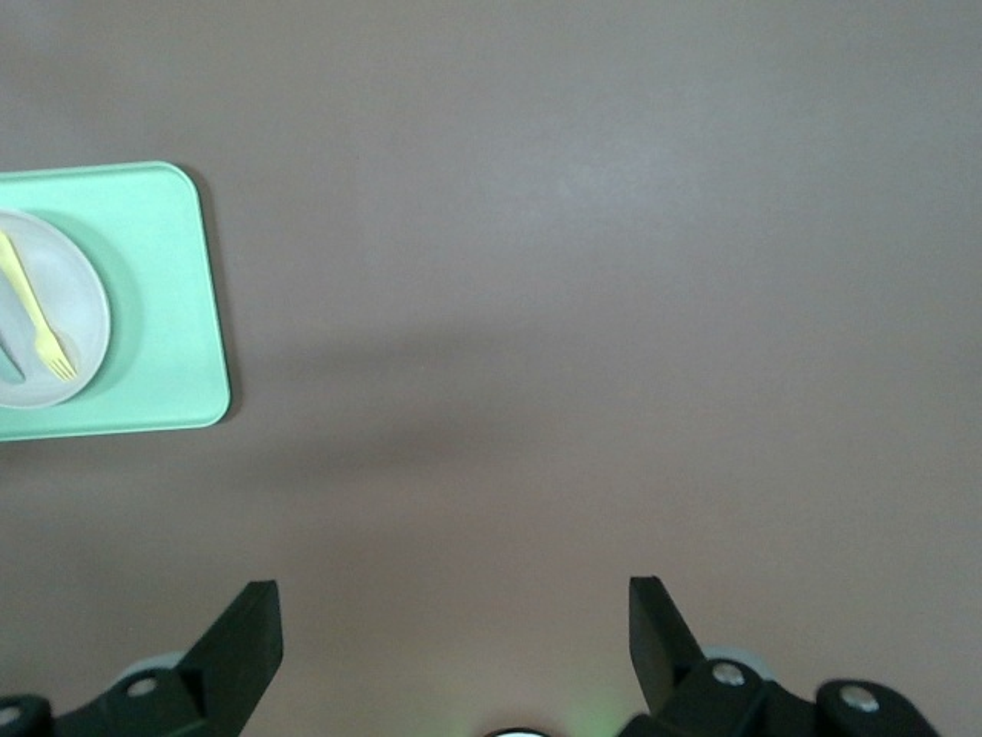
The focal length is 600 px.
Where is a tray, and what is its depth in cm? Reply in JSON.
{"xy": [131, 215], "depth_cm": 58.2}
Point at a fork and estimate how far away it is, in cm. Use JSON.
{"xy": [49, 349], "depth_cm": 60.5}
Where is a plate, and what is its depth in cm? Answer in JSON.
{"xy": [63, 277], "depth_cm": 59.5}
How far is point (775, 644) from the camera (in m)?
0.67
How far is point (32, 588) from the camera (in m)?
0.68
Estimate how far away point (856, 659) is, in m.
0.67
